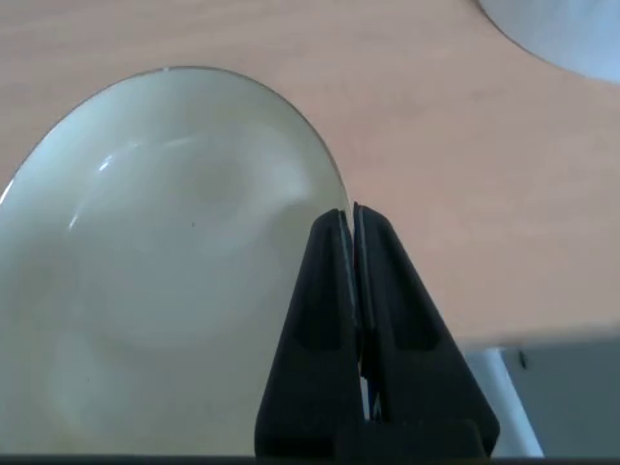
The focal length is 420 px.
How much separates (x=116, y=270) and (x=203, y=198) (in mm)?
45

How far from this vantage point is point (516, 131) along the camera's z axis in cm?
19.9

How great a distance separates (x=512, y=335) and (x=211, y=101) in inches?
5.90

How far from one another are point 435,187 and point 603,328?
90 millimetres

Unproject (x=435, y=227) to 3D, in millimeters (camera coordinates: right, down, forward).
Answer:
(57, -2, 190)

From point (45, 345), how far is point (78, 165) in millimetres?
68

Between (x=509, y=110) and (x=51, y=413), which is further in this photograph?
(x=509, y=110)

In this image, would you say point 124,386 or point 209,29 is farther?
point 209,29

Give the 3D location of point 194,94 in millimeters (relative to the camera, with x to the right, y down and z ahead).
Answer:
(-41, -49, 150)

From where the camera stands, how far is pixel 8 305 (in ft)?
0.505

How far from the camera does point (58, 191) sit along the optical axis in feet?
0.539

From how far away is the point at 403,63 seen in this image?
22.5cm

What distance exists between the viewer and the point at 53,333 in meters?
0.158

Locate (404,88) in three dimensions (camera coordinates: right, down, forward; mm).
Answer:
(50, -75, 219)

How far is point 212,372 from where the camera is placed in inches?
5.97

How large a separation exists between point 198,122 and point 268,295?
0.068 metres

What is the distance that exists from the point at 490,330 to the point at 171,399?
12.8 centimetres

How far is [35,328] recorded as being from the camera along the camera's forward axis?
15.6 centimetres

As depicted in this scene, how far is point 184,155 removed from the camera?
16.2 centimetres

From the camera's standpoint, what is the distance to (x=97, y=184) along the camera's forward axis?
0.168m

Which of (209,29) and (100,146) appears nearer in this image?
(100,146)
